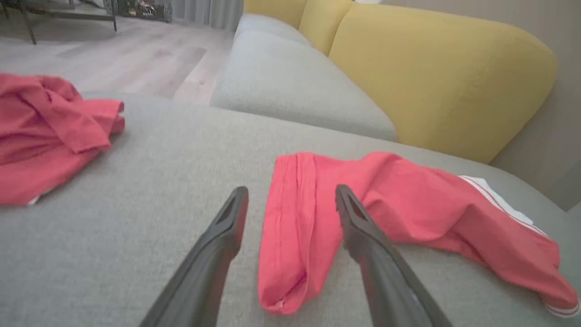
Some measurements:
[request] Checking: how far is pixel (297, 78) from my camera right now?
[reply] 69.5 cm.
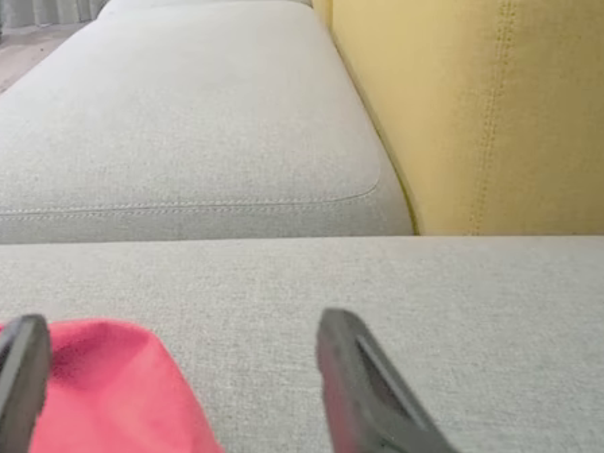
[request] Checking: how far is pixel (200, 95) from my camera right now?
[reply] 84.0 cm.
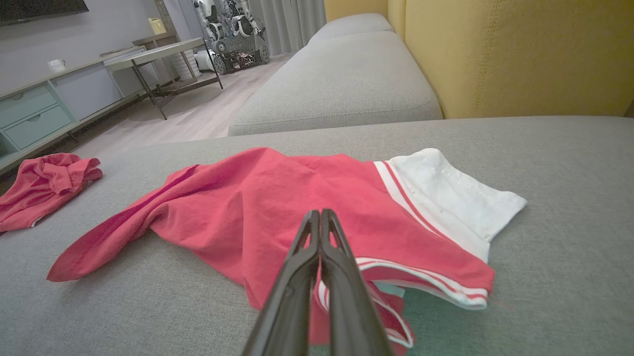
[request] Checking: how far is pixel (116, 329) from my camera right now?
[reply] 20.6 cm.
